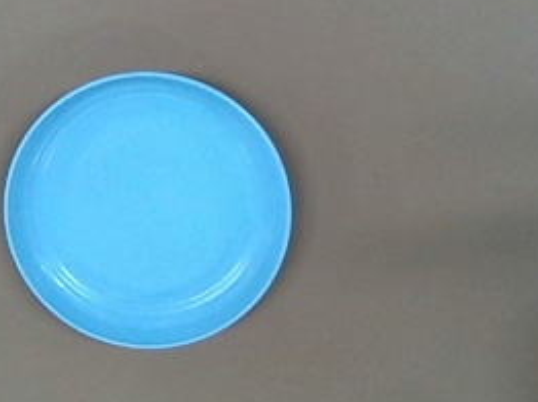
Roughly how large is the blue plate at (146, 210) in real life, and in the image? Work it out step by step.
Real size: about 20.2 cm
Edges: (3, 211), (292, 211)
Size in pixels = 292 - 3 = 289 px
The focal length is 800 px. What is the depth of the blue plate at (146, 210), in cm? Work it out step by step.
Depth = focal length * real size / size in pixels = 800 * 20.2 / 289 = 55.9 cm
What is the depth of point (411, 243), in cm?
57.2
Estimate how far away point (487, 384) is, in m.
0.593
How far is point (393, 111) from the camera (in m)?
0.553
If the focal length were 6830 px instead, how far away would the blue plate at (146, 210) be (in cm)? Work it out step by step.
Depth = focal length * real size / size in pixels = 6830 * 20.2 / 289 = 477.4 cm
